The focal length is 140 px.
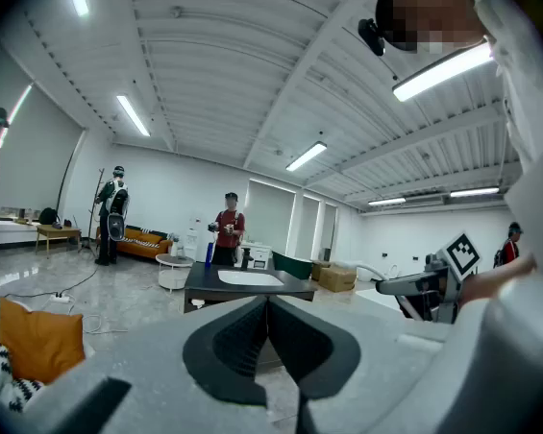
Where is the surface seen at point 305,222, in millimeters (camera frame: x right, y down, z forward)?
(1115, 170, 4733)

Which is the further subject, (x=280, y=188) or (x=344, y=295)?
(x=280, y=188)

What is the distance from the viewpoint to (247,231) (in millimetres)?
3952

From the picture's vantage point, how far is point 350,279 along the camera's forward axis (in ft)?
10.68

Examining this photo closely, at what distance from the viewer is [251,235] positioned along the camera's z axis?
3.99 meters

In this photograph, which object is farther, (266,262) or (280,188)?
(280,188)

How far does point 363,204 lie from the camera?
5257 mm

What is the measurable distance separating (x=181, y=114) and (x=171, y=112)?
195 mm

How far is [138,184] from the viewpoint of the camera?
2894 millimetres

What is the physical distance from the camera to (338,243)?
4.97 m

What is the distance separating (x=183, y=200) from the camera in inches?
131.86

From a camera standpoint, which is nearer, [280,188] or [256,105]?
[256,105]

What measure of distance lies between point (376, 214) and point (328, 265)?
9.533 ft

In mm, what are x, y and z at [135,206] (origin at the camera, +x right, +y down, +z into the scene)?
(-3449, -303, 2844)

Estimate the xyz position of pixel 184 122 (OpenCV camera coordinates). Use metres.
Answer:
(-1.707, -1.904, 2.336)

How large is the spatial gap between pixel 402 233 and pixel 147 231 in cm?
762.4

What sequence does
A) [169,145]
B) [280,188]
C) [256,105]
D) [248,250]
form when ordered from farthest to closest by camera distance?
[280,188], [169,145], [256,105], [248,250]

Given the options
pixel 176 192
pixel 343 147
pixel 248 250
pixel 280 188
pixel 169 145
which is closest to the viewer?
pixel 248 250

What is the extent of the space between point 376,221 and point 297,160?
438.2 cm

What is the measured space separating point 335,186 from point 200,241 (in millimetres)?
4312

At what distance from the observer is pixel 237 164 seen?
3.71m

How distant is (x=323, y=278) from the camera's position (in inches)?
137.20

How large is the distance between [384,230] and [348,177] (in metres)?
3.06
